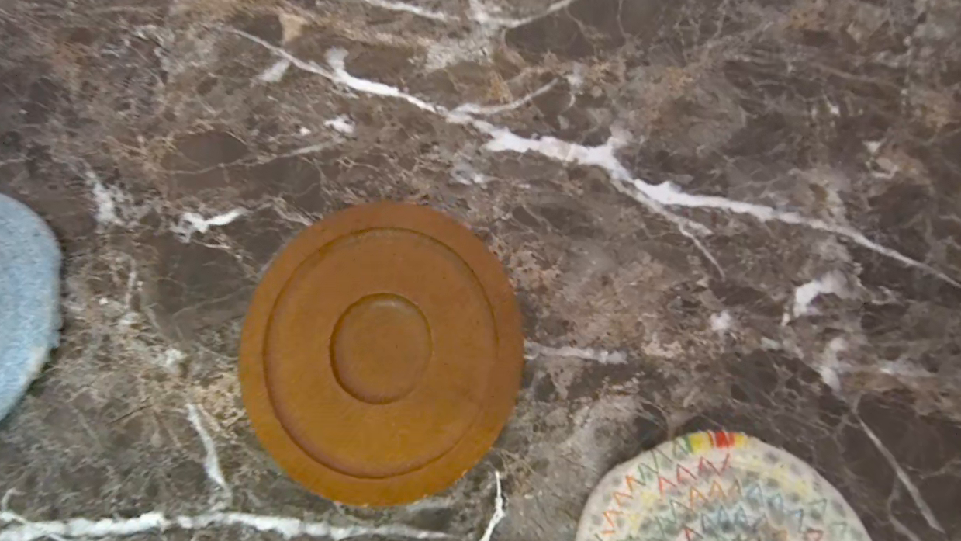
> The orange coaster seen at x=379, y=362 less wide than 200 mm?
Yes.
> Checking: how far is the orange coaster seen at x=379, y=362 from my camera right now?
20.1 cm.
